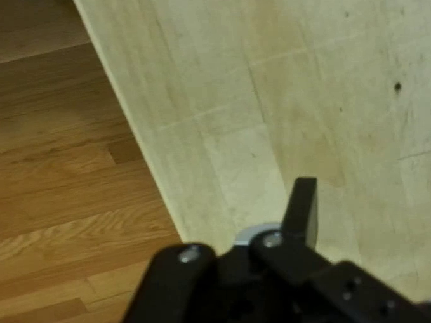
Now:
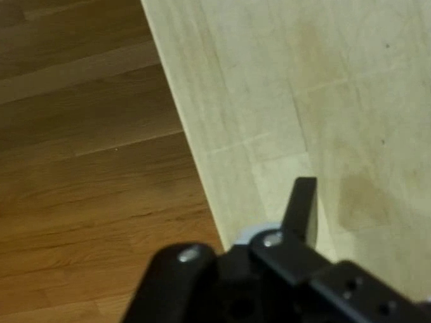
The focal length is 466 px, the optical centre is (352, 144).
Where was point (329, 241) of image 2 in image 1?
hidden
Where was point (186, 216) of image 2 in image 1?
[38, 159]
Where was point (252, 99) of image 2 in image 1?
[202, 71]
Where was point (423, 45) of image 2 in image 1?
[381, 14]
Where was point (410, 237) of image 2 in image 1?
[364, 194]
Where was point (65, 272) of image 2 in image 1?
out of view
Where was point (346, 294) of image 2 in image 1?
on the gripper
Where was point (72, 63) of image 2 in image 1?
out of view
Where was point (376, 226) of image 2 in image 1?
[332, 188]
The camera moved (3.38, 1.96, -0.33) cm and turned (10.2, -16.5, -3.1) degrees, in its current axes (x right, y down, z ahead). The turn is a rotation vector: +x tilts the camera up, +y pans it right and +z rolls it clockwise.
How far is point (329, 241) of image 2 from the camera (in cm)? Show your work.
In image 1: hidden, so can't triangulate
Estimated depth ≈ 18.3 cm
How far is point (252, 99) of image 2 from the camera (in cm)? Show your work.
In image 1: (202, 71)
Lens distortion: small
Without the rotation = (202, 71) rotated by (-10.2, 16.5, 3.1) degrees = (344, 153)
Parallax in x = 344 - 252 = 92 px
Pixels from centre = 344 - 352 = -8 px
Depth = (focal length · move right - pixels from centre · move ahead) / parallax = (466 · 3.38 - (-8) · (-0.33)) / 92 = (1575.08 - 2.64) / 92 = 1572.44 / 92 = 17.1 cm
